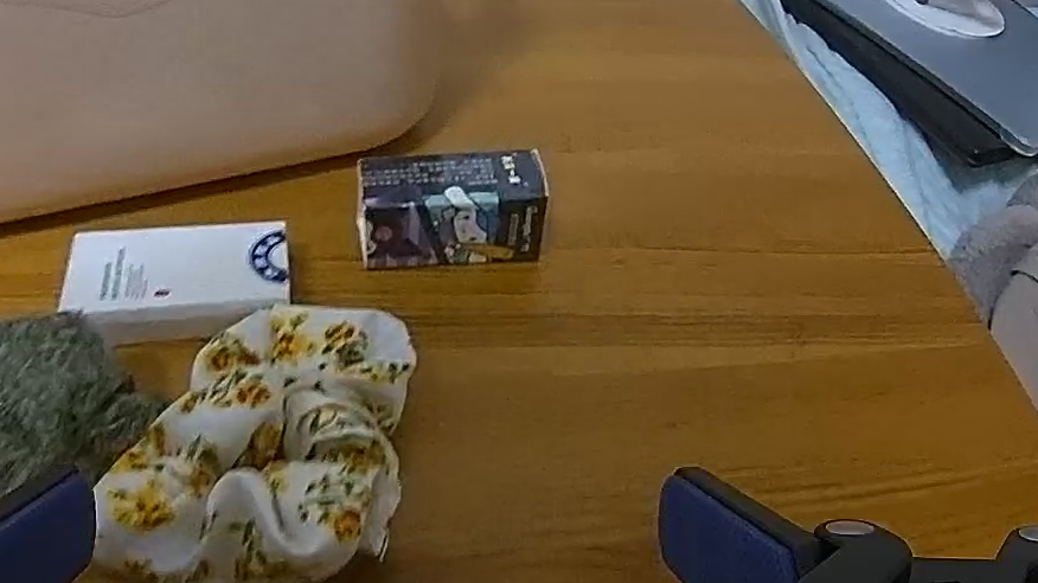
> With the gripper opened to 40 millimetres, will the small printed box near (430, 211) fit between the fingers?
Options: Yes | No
Yes
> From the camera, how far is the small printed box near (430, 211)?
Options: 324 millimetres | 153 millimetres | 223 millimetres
223 millimetres
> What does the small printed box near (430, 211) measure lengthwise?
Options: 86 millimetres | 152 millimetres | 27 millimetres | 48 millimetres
48 millimetres
